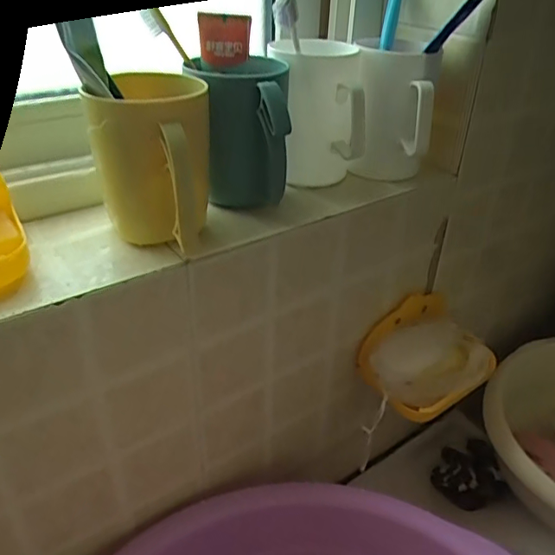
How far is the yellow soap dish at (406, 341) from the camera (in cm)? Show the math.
Endpoints: (383, 316), (459, 401)
Real size ≈ 12.1 cm
Apparent size = sqrt((459 - 383)^2 + (401 - 316)^2) = 114 px
Focal length ≈ 530 px
Depth = focal length * real size / apparent size = 530 * 12.1 / 114 = 56.3 cm
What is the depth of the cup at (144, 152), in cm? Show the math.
Endpoints: (144, 71), (144, 246)
Real size ≈ 13.2 cm
Apparent size = 246 - 71 = 175 px
Depth = focal length * real size / apparent size = 530 * 13.2 / 175 = 40.0 cm
